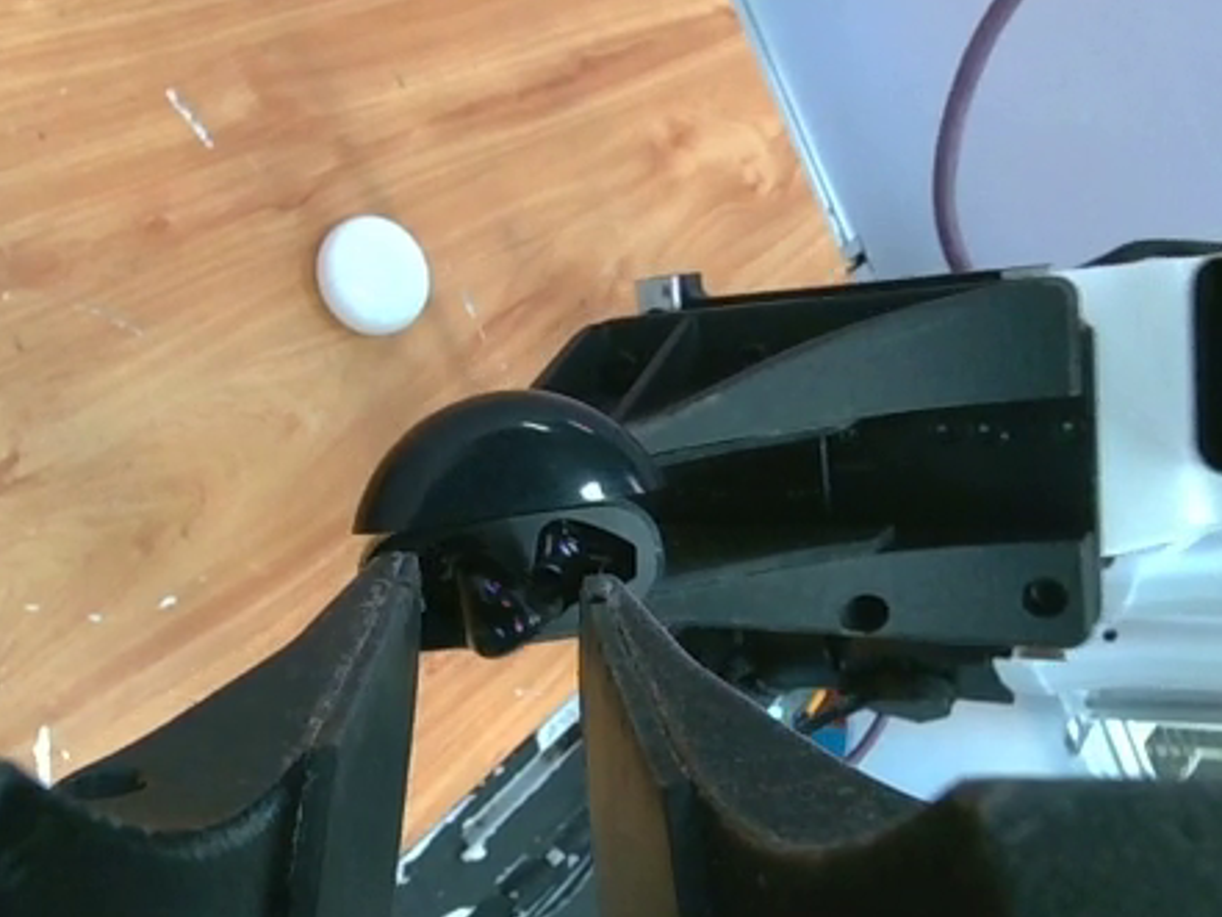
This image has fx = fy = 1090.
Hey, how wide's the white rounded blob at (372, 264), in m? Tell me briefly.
The width of the white rounded blob at (372, 264) is 0.047m.
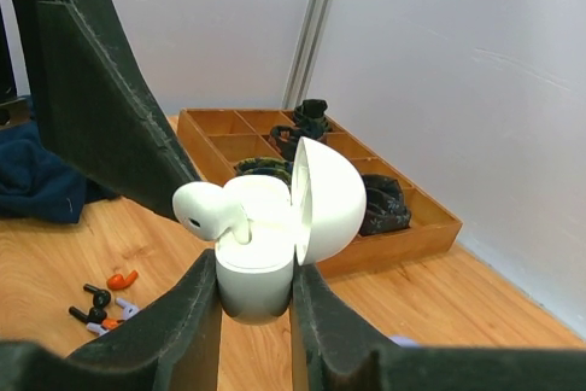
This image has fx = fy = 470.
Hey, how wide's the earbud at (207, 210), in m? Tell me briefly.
The width of the earbud at (207, 210) is 0.020m.
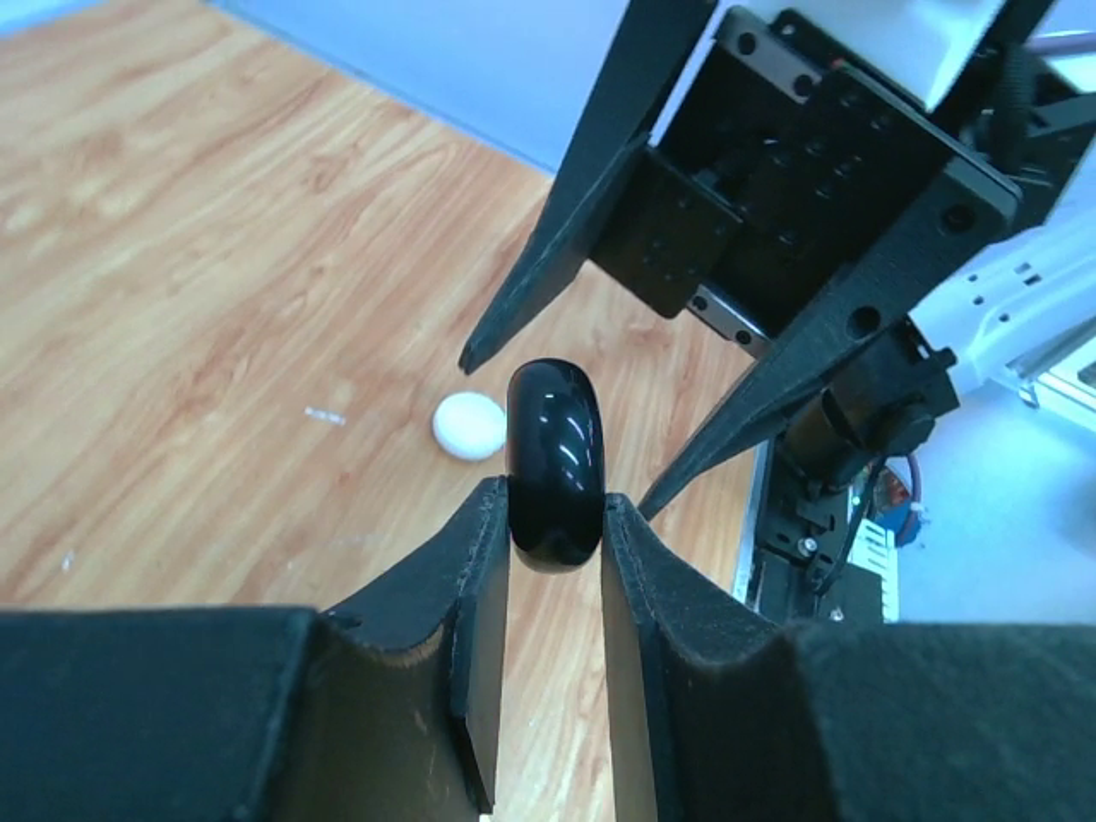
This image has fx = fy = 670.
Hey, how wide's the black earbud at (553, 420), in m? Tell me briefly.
The width of the black earbud at (553, 420) is 0.020m.
